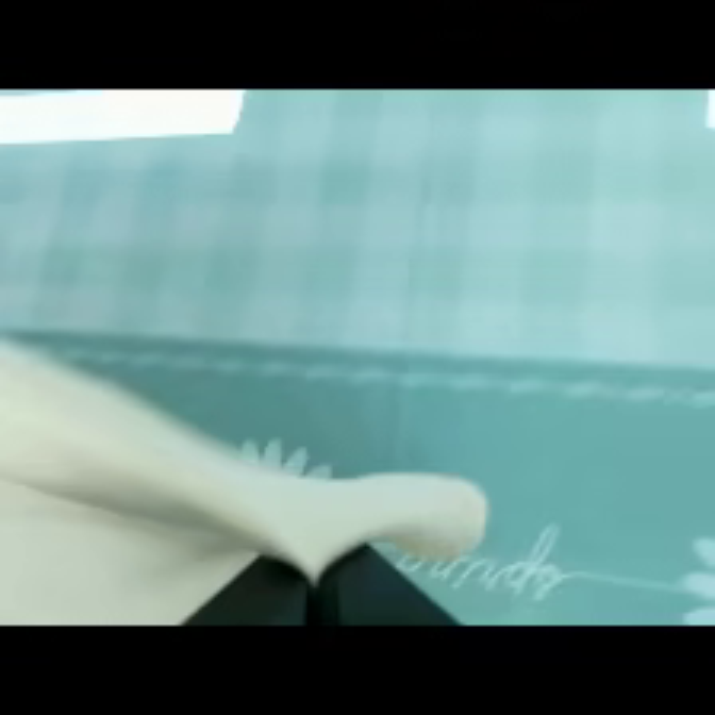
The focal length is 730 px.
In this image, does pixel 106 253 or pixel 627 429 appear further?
pixel 106 253

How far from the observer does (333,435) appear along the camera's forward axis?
19.19 inches

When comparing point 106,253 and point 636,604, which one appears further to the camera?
point 106,253

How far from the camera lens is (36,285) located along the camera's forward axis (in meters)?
0.612

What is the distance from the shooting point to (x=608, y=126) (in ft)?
1.614

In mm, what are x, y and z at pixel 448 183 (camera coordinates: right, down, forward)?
(97, -151, 516)

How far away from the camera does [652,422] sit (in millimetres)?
424

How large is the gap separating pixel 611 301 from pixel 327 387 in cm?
18.8

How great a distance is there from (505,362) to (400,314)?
0.259ft

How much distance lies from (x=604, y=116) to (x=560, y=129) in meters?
0.029

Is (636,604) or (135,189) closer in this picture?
(636,604)

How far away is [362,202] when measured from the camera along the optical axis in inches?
20.99

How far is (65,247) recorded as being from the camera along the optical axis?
61.4 centimetres

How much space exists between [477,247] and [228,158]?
220 mm

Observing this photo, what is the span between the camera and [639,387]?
0.433m

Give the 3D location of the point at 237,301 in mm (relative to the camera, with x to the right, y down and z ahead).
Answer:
(-54, -71, 542)

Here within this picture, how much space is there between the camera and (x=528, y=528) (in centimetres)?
42.9

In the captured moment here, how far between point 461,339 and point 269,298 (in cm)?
14.4

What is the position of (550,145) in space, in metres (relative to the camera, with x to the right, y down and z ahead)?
(0.164, -0.172, 0.501)

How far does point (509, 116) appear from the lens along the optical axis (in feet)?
1.697

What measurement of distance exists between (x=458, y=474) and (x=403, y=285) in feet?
0.448
